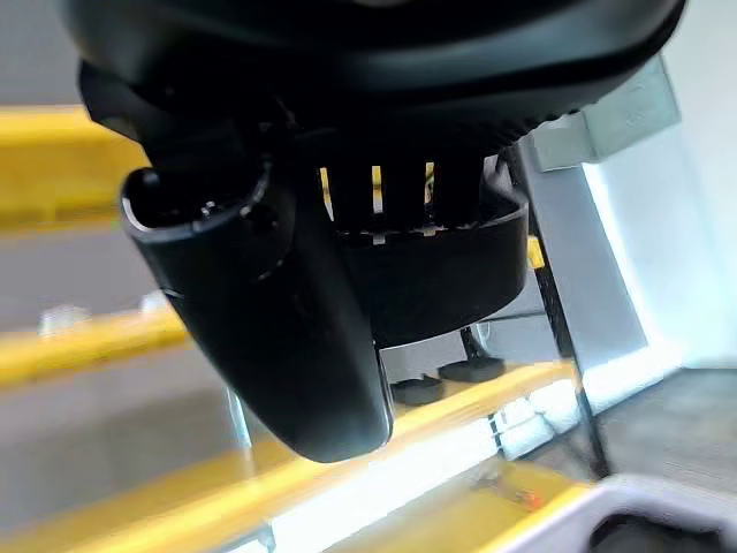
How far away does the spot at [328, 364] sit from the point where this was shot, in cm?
6.6 cm.
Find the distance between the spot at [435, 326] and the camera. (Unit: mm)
85 mm.
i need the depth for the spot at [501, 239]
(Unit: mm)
82 mm.
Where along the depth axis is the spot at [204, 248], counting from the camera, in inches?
2.0 in.
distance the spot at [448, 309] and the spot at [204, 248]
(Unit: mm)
55 mm.
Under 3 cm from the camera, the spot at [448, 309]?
No.
